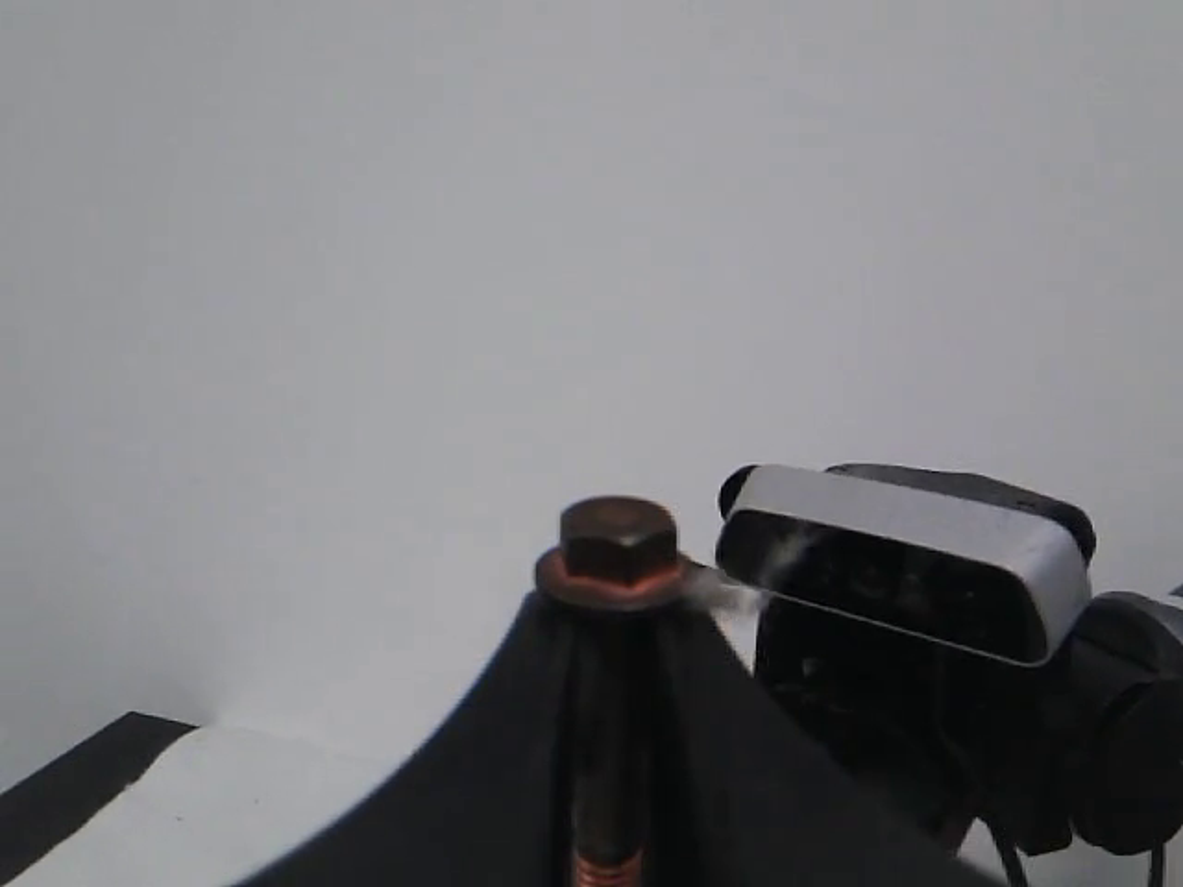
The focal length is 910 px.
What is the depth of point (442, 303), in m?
0.619
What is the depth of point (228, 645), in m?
0.740
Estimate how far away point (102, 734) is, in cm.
76.0
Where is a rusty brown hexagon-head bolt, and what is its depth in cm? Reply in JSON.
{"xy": [618, 540], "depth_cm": 10.8}
